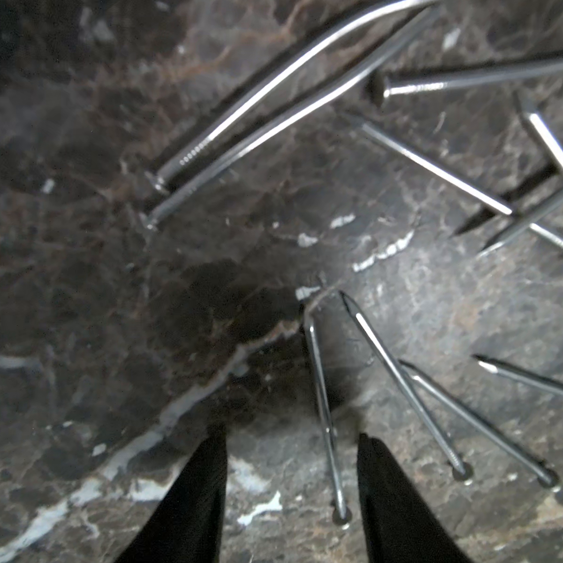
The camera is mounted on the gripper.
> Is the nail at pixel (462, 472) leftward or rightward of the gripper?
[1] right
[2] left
[1] right
